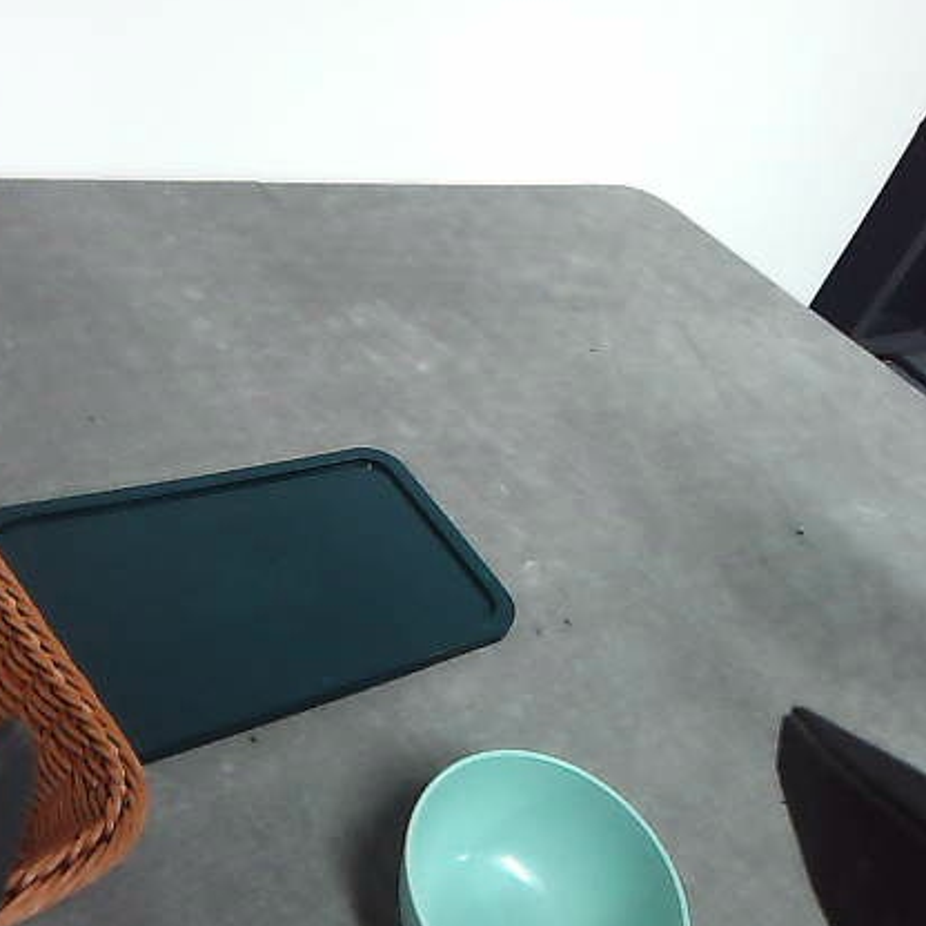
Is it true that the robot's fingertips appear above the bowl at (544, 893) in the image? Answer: Yes.
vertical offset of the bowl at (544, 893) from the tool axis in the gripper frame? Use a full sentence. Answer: Relative to where the jaws point in the wrist view, the bowl is 25.2 cm down.
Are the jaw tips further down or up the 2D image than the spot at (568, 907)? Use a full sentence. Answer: In the 2D image, the jaw tips appear further up.
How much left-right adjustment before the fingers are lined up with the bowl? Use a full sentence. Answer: The side offset from the fingertips to the bowl works out to 5.8 cm to the right.
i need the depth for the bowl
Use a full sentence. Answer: The bowl lies at roughly 45.2 cm from the camera.
